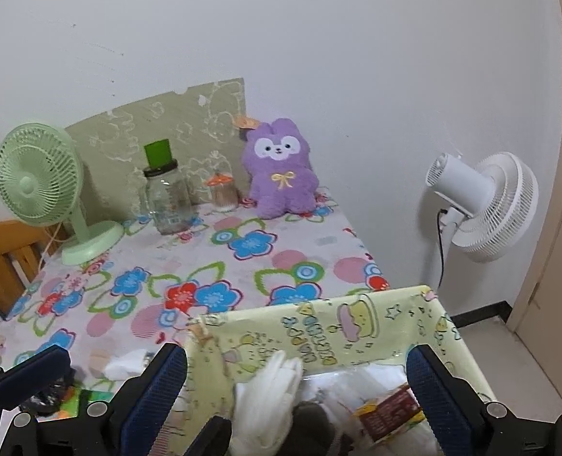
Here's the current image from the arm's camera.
the spot at pixel [460, 420] z distance from camera (m) = 0.057
the spot at pixel [398, 352] depth (m) = 0.243
the spot at pixel [513, 268] z-depth (m) = 0.952
the spot at pixel [121, 78] distance from lens (m) = 0.553
sensor-to-spot at pixel [418, 157] distance (m) = 0.719
camera-to-spot at pixel [182, 196] distance (m) = 0.579
the spot at pixel [398, 352] → the spot at pixel [460, 420] length (m) = 0.205
